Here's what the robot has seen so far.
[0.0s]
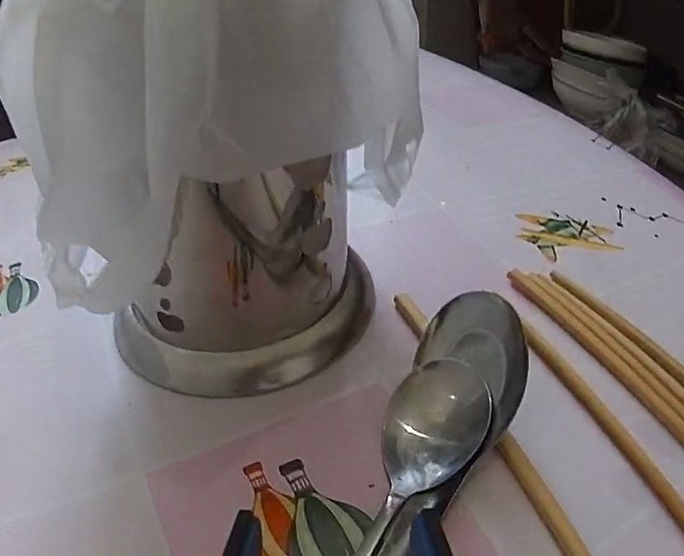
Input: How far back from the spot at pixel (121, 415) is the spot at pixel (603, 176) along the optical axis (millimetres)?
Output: 176
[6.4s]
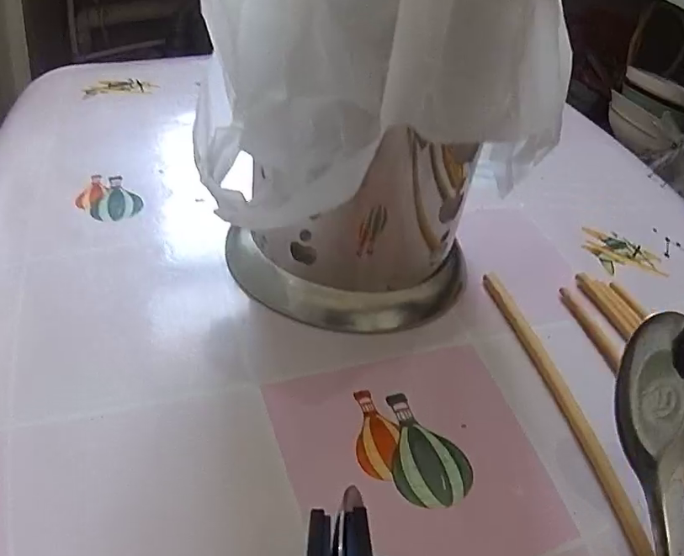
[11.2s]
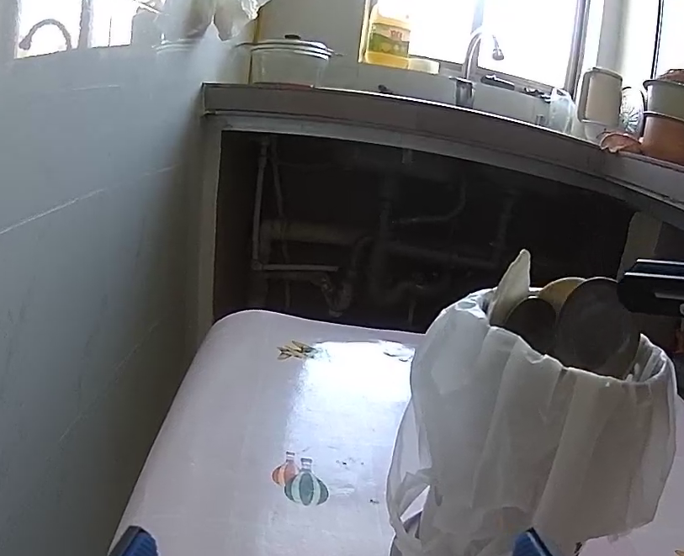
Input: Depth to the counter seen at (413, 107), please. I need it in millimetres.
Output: 1114
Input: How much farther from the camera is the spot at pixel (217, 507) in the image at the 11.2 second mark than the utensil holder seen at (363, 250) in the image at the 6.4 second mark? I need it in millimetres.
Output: 92
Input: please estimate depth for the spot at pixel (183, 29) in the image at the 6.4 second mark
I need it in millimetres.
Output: 1337
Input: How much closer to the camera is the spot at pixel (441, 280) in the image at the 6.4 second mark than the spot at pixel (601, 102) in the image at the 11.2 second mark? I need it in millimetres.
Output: 1101
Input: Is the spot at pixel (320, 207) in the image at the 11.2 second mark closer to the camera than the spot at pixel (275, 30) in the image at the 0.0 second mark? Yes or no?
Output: no
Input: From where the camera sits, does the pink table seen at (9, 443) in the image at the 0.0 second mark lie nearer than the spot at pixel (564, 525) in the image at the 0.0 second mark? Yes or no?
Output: no
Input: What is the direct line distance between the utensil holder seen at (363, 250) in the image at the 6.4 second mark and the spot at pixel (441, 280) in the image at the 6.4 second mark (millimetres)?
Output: 52
